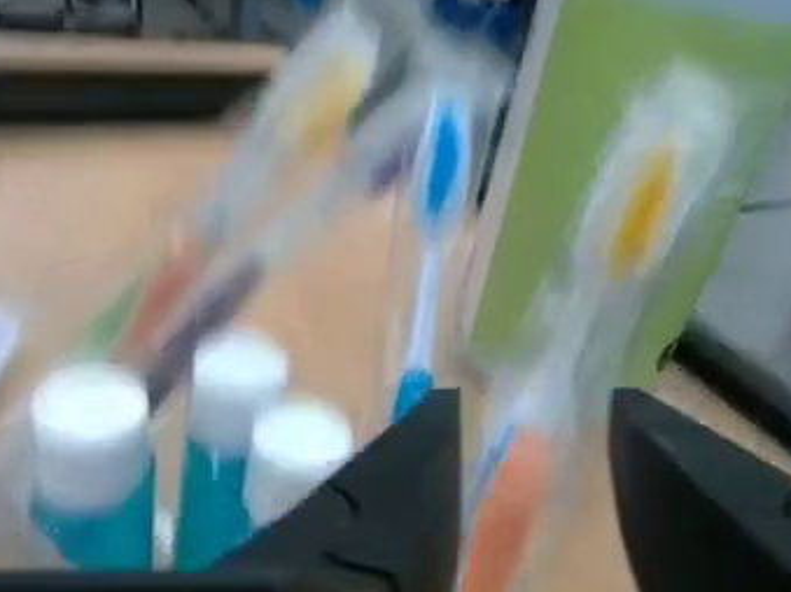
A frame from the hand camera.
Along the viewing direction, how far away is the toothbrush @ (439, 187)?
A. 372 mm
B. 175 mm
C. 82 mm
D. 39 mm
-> B. 175 mm
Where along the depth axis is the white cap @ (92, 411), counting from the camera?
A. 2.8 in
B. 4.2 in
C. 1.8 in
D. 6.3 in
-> D. 6.3 in
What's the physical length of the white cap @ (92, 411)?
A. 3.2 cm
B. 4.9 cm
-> A. 3.2 cm
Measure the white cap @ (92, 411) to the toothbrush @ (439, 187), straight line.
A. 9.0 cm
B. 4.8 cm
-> A. 9.0 cm
